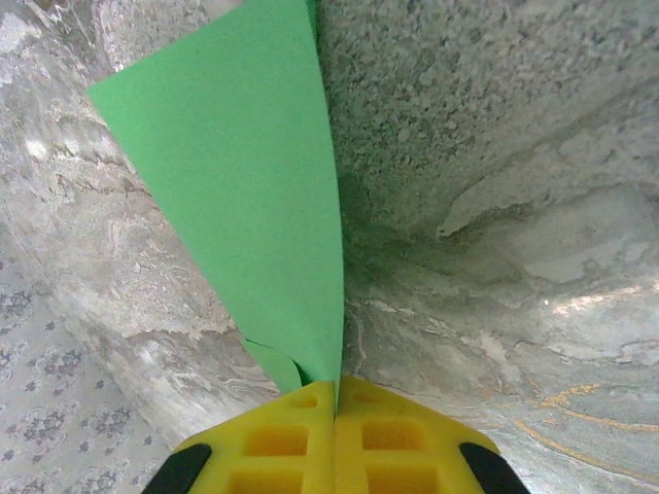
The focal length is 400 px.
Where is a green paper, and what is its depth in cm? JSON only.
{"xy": [218, 117], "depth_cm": 10.5}
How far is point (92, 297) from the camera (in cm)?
35.7
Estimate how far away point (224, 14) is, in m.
0.09
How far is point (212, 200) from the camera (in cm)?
12.6
